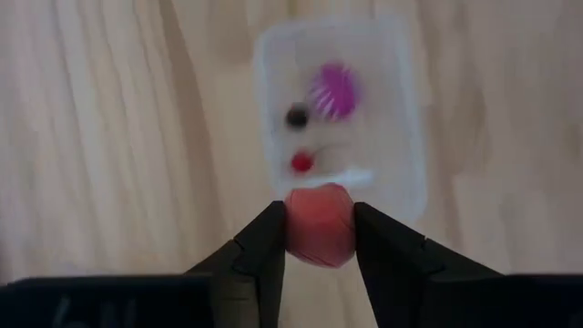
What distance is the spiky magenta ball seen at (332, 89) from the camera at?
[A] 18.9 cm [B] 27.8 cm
B

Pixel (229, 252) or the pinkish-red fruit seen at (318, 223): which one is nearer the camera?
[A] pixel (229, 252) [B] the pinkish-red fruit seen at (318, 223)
A

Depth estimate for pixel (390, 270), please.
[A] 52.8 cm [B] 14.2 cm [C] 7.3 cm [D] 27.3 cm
C

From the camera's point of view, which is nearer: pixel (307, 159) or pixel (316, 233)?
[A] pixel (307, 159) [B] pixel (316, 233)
B

